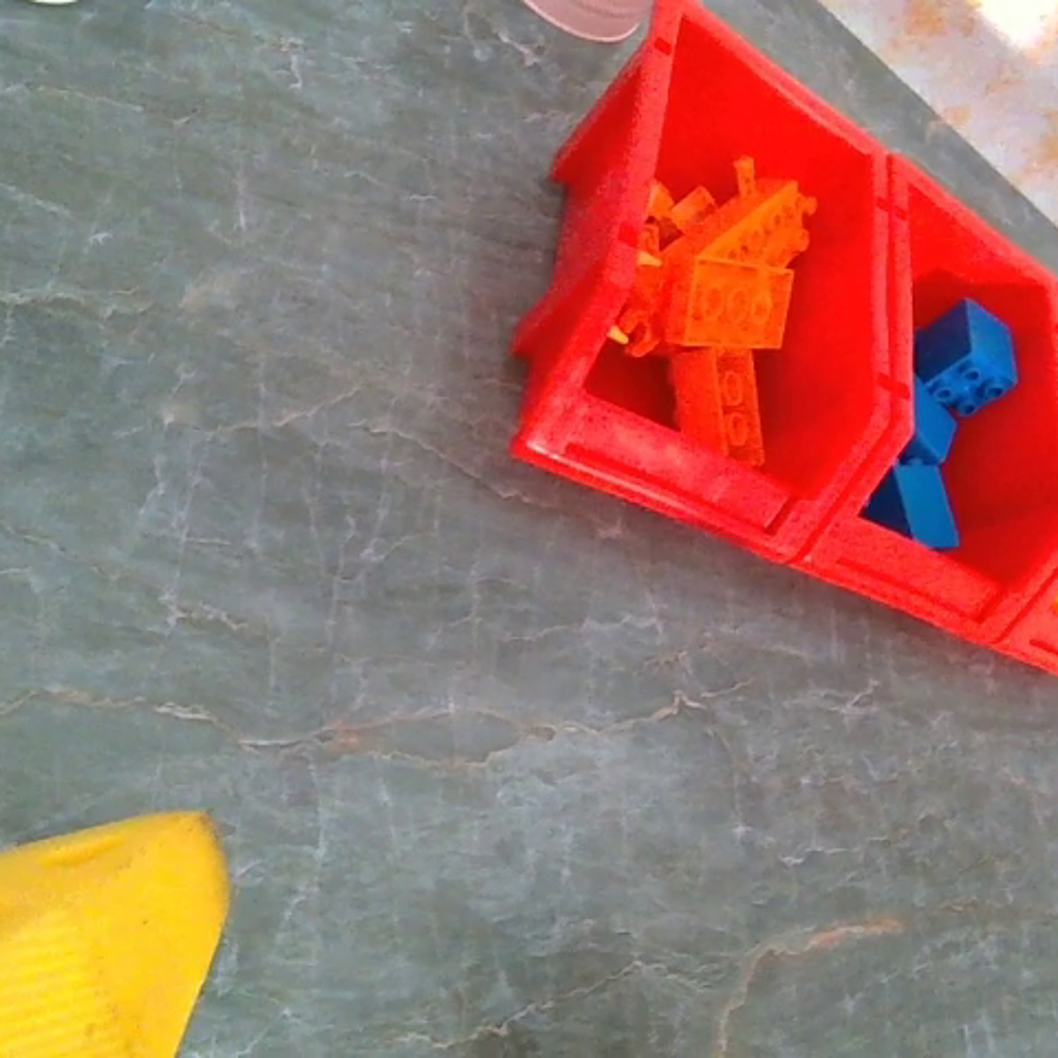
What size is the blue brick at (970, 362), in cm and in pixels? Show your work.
Physical size: about 4.7 cm
Endpoints: (937, 317), (995, 397)
Size in the image = sqrt((995 - 937)^2 + (397 - 317)^2) = 99 px
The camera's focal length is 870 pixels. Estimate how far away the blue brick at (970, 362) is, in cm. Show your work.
Distance = focal length * physical size / size in the image = 870 * 4.7 / 99 = 41.3 cm
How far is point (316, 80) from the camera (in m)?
0.313
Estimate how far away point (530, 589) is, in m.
0.301
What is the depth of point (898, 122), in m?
0.548
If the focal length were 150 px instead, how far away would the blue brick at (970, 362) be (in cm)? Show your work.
Distance = focal length * physical size / size in the image = 150 * 4.7 / 99 = 7.1 cm
